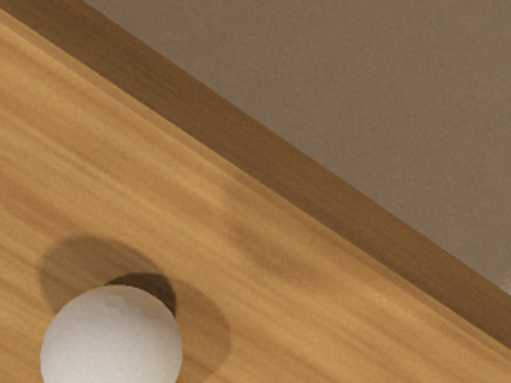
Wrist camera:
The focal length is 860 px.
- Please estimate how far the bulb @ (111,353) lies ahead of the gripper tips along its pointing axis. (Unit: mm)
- approximately 57 mm
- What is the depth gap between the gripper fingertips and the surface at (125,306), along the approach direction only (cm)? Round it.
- approximately 7 cm
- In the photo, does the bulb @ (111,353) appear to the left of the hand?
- yes
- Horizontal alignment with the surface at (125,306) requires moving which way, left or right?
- left
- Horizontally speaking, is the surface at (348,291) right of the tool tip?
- yes
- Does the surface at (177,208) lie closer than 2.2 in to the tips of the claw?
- no
